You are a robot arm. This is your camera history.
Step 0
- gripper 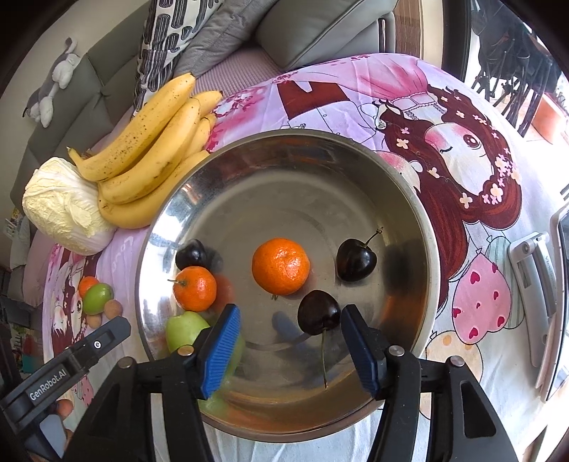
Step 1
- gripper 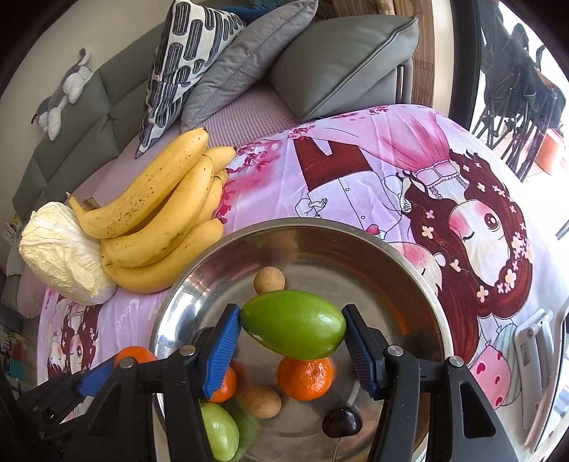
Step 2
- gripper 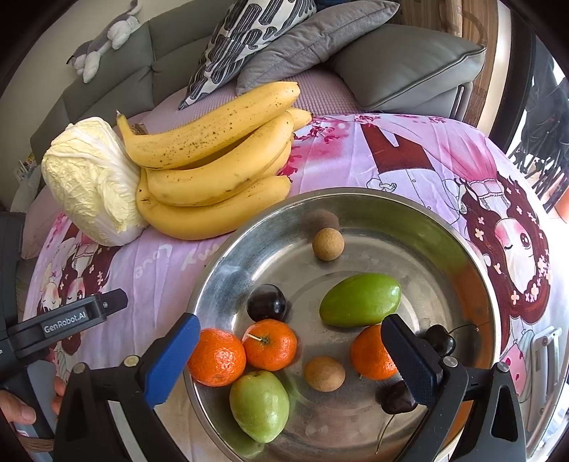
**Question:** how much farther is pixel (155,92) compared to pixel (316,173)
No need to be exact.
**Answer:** about 42 cm

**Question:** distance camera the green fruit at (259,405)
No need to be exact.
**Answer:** about 11 cm

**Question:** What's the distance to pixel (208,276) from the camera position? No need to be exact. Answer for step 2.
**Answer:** about 16 cm

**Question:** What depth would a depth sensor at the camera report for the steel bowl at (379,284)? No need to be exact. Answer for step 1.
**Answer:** about 16 cm

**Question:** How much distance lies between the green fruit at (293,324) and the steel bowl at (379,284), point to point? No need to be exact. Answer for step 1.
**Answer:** about 9 cm

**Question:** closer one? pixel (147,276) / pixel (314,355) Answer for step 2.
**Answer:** pixel (314,355)

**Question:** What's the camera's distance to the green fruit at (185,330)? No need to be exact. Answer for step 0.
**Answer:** about 13 cm

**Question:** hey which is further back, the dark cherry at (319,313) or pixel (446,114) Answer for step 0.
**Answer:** pixel (446,114)

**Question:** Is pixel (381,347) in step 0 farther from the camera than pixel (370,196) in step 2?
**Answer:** no

